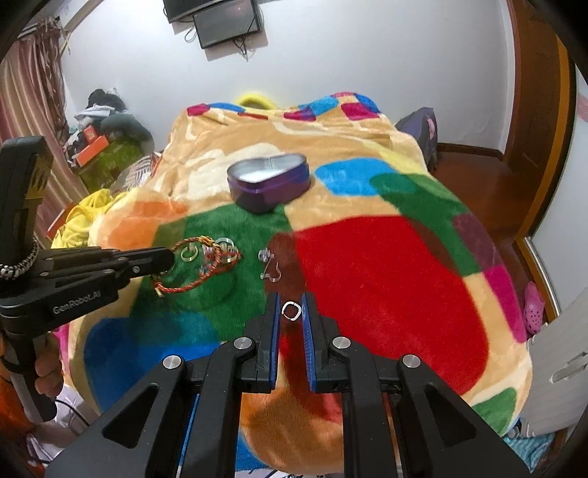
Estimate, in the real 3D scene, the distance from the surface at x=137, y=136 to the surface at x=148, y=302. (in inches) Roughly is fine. ~73 in
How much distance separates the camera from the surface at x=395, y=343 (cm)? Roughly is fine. ~12 cm
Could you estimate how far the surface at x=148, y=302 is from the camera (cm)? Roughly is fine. ~16 cm
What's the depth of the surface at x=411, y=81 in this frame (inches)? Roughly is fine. ~41 in
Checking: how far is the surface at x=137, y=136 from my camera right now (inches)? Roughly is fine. ~54 in
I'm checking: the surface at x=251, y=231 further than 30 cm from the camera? no
